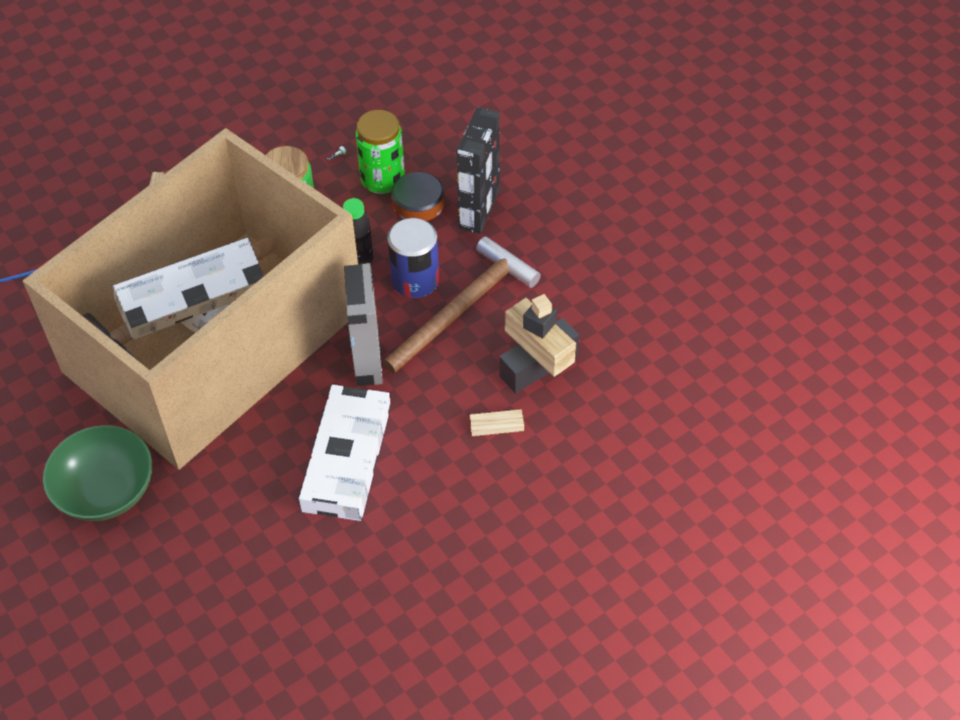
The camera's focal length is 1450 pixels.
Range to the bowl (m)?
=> 2.05 meters.
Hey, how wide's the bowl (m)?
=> 0.15 meters.
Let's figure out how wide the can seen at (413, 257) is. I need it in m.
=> 0.07 meters.
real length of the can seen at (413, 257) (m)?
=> 0.12 meters.
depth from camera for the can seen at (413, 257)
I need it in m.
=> 2.15 meters.
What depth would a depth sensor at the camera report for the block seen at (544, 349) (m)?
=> 2.06 meters.
